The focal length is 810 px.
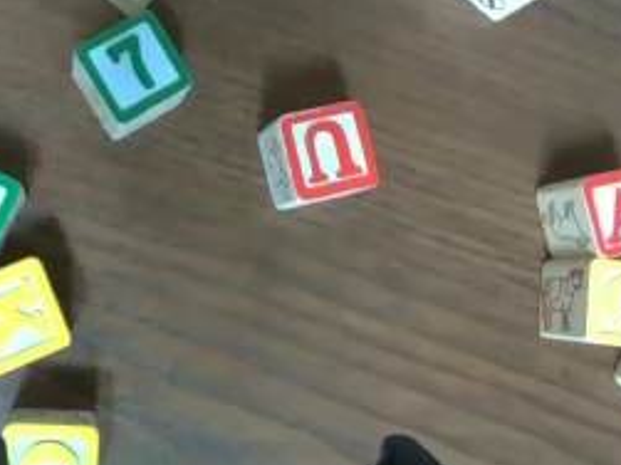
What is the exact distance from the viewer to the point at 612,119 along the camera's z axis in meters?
0.344

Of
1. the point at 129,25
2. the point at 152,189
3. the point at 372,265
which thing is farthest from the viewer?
the point at 372,265

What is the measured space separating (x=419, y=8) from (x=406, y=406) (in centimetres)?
15.3

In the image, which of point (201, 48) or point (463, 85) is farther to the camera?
point (463, 85)

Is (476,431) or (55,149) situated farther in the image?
(476,431)

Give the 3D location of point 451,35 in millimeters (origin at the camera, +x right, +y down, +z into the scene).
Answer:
(54, -78, 325)

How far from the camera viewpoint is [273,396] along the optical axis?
29.4 cm

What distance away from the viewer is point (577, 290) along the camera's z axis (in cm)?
30.8

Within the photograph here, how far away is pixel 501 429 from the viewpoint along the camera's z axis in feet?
1.052

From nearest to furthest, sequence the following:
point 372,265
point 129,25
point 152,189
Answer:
1. point 129,25
2. point 152,189
3. point 372,265

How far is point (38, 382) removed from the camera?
26.9cm

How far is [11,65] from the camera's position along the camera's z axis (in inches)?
10.72

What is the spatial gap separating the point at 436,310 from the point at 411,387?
3.0cm

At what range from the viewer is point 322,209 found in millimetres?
304

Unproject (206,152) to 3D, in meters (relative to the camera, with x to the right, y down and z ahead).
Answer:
(-0.039, -0.030, 0.292)

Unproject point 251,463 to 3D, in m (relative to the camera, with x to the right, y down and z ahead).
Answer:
(-0.022, 0.082, 0.290)

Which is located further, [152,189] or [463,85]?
[463,85]

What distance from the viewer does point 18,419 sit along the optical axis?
0.244 metres

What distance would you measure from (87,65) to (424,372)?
167 mm

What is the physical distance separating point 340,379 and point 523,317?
0.253ft

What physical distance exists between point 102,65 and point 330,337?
0.420ft

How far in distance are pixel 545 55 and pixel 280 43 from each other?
110 millimetres

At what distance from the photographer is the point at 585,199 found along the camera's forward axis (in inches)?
11.96
